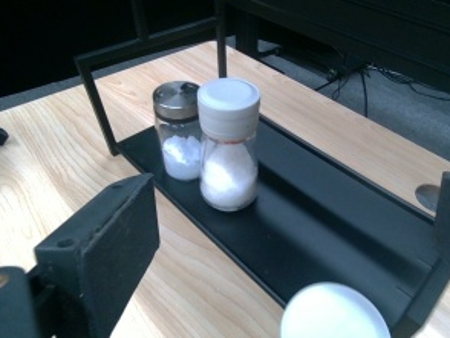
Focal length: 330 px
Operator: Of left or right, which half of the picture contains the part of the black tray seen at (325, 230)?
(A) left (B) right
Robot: B
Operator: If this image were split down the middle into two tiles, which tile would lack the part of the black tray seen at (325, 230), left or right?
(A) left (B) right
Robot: A
